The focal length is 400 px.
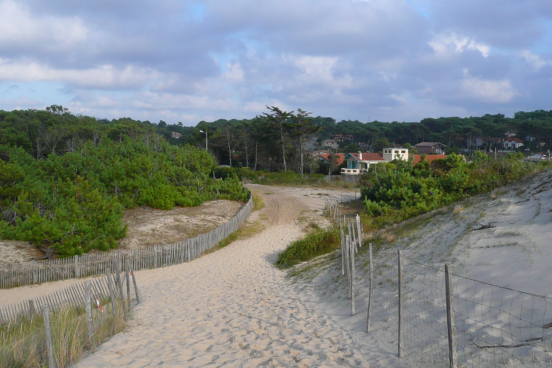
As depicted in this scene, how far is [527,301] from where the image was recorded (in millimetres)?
5238

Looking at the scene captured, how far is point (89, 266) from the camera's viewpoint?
50.1 feet

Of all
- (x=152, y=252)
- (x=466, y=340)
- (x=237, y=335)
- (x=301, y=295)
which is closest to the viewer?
(x=466, y=340)

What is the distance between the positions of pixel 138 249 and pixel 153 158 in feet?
56.8

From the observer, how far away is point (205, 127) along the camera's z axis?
216 ft

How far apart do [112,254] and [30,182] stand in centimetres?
815

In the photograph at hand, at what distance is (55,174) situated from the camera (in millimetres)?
26588

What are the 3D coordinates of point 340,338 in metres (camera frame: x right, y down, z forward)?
(1.00, 2.46, 6.47)

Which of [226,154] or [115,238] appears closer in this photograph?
[115,238]

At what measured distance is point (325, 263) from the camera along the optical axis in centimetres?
1282

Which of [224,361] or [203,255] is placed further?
[203,255]

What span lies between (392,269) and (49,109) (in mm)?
74301

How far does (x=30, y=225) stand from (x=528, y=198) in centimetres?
1723

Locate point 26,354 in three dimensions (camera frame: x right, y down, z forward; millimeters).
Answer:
(-3304, 2258, 4939)

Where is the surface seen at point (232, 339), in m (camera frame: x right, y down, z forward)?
(-0.76, 2.65, 6.69)

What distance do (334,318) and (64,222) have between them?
13116 mm

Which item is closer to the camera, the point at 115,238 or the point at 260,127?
the point at 115,238

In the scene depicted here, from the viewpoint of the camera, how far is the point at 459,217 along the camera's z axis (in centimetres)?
1144

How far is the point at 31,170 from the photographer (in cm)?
2526

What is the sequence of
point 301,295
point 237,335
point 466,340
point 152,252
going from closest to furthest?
1. point 466,340
2. point 237,335
3. point 301,295
4. point 152,252

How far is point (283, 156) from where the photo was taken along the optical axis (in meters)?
55.9

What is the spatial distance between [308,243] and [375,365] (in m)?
10.6

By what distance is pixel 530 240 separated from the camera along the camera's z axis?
7646 mm
